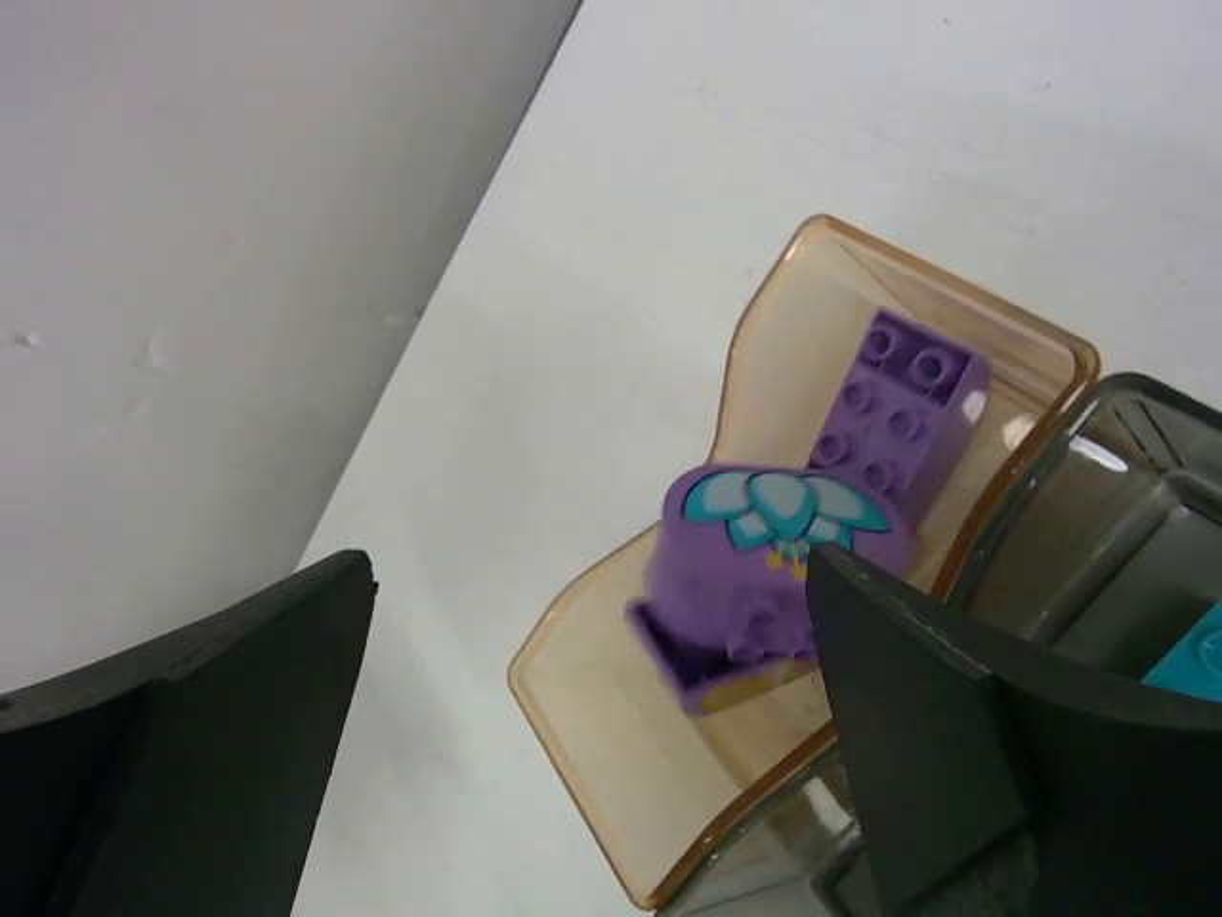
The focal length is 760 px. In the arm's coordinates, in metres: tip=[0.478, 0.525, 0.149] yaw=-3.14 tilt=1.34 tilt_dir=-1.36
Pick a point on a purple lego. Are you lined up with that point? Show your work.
Purple lego: at (722, 606)
Spot straight below the gripper: (708, 594)
Offset right in the picture ≈ 0.001 m
Offset up in the picture ≈ -0.002 m
Picture right, in the arm's axes = (cos(yaw), sin(yaw)) = (cos(-3.14), sin(-3.14)) = (-1.000, -0.002)
Picture up, in the arm's axes = (-sin(yaw), cos(yaw)) = (0.002, -1.000)
Move = offset right × picture right + offset up × picture up = 0.001 × (-1.000, -0.002) + (-0.002) × (0.002, -1.000) = (-0.001, 0.002) m
Goal = tip + move = (0.478, 0.525) + (-0.001, 0.002) = (0.477, 0.527) m
Distance to move = √((-0.001)² + 0.002²) = 0.002 m
Lined up (within 0.02 m)? 0.002 < 0.02, so yes
